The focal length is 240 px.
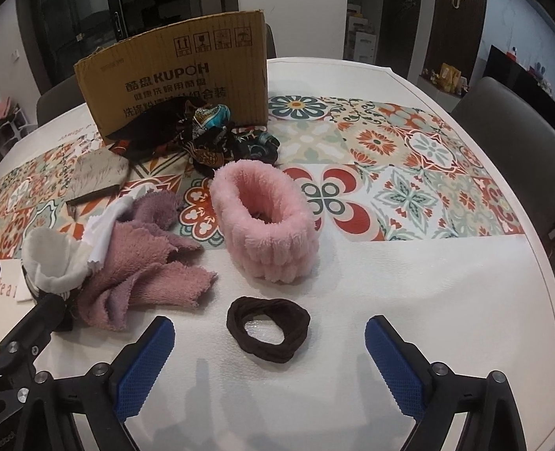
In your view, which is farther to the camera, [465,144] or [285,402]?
[465,144]

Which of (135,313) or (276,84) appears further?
(276,84)

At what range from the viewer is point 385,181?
229 millimetres

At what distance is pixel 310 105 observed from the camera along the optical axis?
1.095 feet

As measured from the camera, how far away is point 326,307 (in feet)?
0.503

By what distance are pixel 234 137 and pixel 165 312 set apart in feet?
0.510

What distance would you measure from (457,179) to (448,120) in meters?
0.204

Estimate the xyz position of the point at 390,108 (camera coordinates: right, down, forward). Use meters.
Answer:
(0.191, -0.203, 0.348)

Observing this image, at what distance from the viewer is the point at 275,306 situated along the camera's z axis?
0.460ft

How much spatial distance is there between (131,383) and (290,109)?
0.353m

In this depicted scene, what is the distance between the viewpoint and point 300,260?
0.144 meters

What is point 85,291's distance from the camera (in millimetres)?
131

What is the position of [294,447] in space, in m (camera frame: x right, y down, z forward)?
(0.012, 0.129, 0.097)

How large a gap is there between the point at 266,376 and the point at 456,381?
108 millimetres

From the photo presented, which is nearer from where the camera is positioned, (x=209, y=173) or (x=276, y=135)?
(x=209, y=173)

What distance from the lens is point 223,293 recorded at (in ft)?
0.522

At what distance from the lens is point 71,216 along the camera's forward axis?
21.0cm

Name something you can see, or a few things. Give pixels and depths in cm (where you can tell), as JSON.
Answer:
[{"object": "round table", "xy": [443, 292], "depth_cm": 15.6}, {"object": "fluffy pink headband", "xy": [266, 225], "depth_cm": 13.2}, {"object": "patterned dark scarf", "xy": [211, 138], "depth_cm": 18.8}, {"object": "cardboard box", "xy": [183, 72], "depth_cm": 21.4}, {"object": "dark brown hair tie", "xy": [268, 333]}]
